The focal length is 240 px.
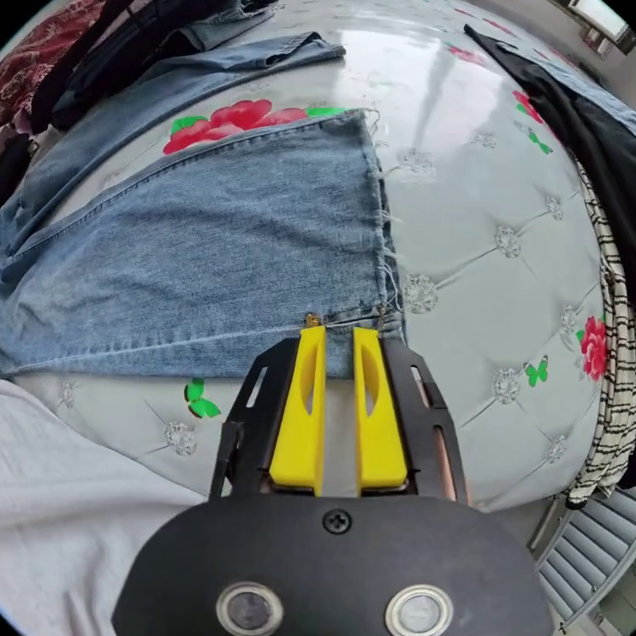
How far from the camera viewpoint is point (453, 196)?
0.176m

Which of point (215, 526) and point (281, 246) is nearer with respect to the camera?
point (215, 526)

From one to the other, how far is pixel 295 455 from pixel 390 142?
251 mm

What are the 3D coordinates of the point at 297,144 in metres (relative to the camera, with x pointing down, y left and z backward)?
(-0.152, 0.019, -0.180)

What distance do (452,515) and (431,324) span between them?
0.143 metres

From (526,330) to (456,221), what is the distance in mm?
112

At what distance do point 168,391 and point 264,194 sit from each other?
0.176 metres

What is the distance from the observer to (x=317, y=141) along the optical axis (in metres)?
0.179

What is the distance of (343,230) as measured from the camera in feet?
0.543

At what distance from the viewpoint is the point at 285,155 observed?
180 millimetres

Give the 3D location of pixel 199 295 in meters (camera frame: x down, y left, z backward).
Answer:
(-0.018, 0.091, -0.174)

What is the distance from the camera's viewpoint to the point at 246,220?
0.174 meters

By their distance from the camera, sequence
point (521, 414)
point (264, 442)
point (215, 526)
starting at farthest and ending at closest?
point (521, 414) > point (264, 442) > point (215, 526)

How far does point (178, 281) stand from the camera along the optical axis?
0.178 m

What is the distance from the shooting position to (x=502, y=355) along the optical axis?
6.19 inches

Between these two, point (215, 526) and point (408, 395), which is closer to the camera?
point (215, 526)

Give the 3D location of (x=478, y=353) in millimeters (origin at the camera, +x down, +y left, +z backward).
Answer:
(25, -124, -159)

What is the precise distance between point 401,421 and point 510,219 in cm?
22.4

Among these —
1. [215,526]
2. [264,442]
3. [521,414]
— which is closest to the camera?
[215,526]

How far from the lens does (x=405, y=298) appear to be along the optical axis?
16.6 cm

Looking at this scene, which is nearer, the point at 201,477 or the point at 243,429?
the point at 243,429

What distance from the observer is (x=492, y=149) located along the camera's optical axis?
0.183m

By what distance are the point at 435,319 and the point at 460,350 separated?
32 millimetres
